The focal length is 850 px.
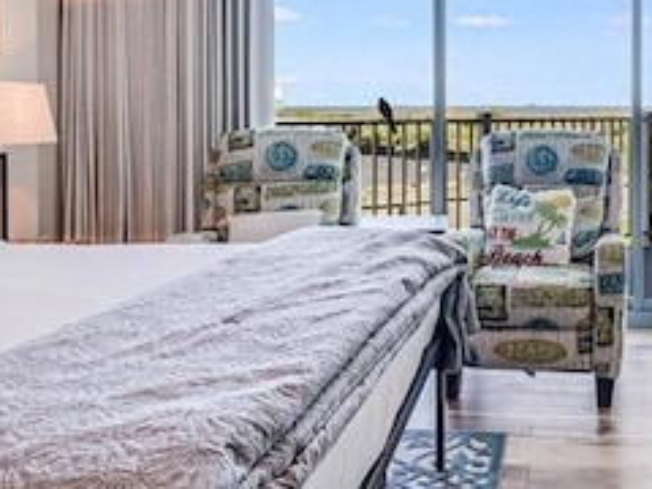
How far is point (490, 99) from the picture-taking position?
490 centimetres

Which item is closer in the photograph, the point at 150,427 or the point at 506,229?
the point at 150,427

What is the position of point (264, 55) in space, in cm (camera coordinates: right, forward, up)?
(-32, 488, 106)

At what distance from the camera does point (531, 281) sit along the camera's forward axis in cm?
347

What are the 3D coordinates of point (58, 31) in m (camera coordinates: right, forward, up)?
(-1.43, 5.08, 1.20)

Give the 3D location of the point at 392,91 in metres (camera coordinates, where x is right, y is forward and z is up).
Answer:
(0.40, 4.99, 0.90)

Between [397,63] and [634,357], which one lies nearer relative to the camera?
[634,357]

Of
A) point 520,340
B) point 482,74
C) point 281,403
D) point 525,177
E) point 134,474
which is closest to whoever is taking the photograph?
point 134,474

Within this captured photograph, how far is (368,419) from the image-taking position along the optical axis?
5.38ft

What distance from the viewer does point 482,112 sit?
4912mm

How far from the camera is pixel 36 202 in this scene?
4.97 metres

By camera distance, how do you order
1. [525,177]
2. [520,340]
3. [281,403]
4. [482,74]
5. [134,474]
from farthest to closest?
[482,74] > [525,177] > [520,340] > [281,403] > [134,474]

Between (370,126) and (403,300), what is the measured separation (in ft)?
11.3

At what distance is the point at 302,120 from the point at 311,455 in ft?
13.5

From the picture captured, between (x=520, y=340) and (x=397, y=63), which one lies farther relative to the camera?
(x=397, y=63)

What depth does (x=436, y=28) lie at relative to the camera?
4.77 m

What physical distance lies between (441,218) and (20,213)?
7.04 ft

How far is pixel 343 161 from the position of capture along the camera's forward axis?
4470 mm

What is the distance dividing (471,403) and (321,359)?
2.40 m

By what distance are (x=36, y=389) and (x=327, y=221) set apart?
122 inches

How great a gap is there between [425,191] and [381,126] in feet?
1.58

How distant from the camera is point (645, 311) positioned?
15.3 ft

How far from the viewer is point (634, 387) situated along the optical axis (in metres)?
3.69
